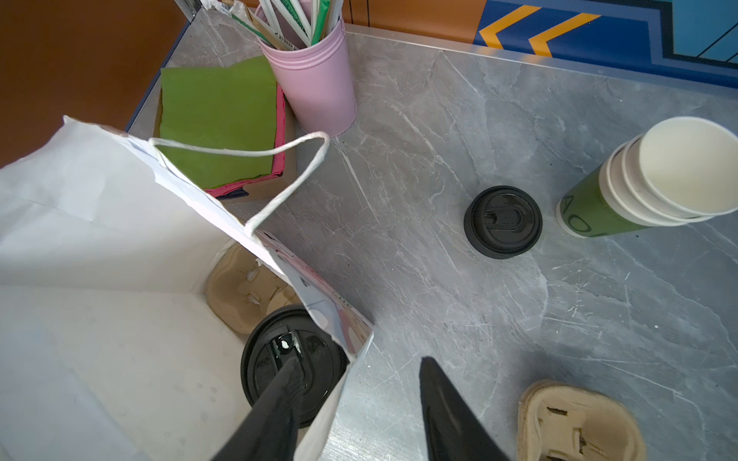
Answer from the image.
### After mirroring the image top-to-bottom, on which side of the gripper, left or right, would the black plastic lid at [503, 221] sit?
right

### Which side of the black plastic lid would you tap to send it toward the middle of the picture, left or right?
right

